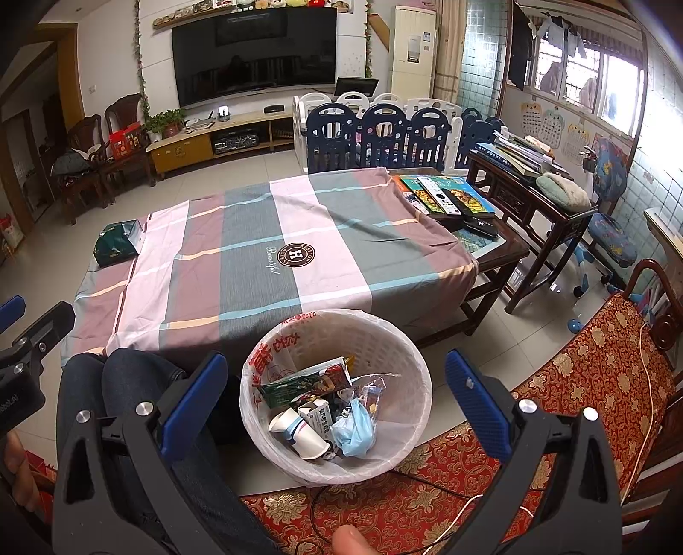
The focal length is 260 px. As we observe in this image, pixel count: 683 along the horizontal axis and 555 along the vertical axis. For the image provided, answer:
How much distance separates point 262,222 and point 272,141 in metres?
2.031

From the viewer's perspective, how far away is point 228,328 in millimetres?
429

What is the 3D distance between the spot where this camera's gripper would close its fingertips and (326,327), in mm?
335

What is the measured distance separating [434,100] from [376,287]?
8.897 feet

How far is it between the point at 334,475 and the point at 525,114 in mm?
4180

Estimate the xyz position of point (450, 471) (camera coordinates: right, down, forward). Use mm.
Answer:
(191, 332, 328)

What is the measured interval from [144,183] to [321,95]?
6.580 feet

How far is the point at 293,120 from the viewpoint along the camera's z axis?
2.108 meters

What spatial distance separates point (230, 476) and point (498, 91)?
3352mm

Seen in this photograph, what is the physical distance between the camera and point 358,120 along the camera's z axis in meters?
1.548

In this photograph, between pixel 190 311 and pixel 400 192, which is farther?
pixel 400 192

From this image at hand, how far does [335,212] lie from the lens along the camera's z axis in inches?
25.85

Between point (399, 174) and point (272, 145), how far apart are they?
6.148ft

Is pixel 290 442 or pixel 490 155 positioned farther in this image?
pixel 490 155

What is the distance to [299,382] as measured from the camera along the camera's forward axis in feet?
1.251

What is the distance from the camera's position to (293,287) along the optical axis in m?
0.499

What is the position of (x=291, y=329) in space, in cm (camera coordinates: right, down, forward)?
(-7.9, 8.9, 43.6)

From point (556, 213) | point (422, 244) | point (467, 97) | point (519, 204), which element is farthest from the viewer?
point (467, 97)

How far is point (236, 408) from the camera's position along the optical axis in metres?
0.557

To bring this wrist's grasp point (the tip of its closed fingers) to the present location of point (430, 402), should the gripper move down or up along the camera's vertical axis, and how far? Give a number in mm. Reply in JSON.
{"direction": "down", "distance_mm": 144}

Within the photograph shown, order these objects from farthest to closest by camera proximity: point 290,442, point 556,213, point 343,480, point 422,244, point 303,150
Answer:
point 303,150 > point 556,213 > point 422,244 > point 290,442 > point 343,480

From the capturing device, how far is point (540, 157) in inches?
27.99

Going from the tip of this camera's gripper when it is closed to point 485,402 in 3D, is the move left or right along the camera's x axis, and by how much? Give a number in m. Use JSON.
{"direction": "right", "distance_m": 0.050}

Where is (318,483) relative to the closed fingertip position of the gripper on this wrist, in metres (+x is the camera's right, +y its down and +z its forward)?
(-0.027, 0.225, 0.128)

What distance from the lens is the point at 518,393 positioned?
16.29 inches

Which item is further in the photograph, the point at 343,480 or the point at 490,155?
the point at 490,155

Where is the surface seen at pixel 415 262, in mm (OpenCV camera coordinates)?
(166, -31, 552)
